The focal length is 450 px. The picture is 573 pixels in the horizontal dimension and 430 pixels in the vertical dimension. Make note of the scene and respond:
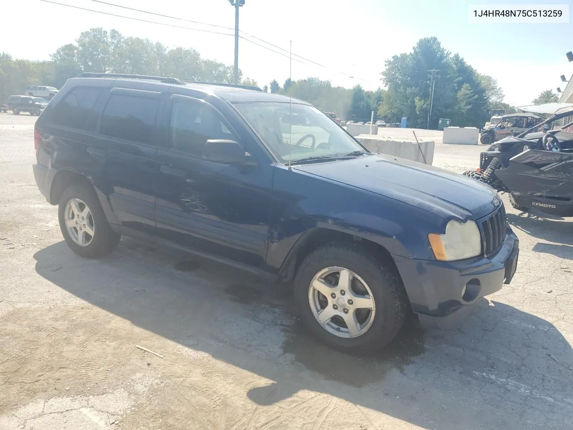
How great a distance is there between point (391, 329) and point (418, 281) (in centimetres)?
41

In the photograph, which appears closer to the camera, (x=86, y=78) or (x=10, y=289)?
(x=10, y=289)

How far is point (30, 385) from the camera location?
2826mm

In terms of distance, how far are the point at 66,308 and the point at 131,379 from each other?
1280 mm

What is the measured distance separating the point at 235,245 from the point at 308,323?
87 cm

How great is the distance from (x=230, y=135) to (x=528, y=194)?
5.11m

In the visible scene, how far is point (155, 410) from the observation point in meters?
2.64

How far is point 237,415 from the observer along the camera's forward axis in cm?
262

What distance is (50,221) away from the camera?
20.5 feet

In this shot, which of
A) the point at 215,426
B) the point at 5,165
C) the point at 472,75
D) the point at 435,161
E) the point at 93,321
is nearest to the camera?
the point at 215,426

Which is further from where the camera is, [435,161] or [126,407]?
[435,161]

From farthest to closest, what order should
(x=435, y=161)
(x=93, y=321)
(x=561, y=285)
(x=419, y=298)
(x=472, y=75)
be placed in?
(x=472, y=75)
(x=435, y=161)
(x=561, y=285)
(x=93, y=321)
(x=419, y=298)

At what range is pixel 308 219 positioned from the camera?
10.7 ft

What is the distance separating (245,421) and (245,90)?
10.4ft

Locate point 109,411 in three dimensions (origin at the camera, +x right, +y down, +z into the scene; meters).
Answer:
(-1.04, 1.15, 2.62)

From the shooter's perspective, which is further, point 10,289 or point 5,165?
point 5,165

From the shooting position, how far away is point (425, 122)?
6931 centimetres

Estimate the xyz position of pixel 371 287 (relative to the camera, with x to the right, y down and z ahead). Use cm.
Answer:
(59, 50, 309)

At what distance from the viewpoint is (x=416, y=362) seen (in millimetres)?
3260

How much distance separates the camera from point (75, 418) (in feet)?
8.36

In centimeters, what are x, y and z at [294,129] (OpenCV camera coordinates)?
(7, -77, 402)

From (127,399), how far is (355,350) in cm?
156

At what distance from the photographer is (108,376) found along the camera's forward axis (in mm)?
2943
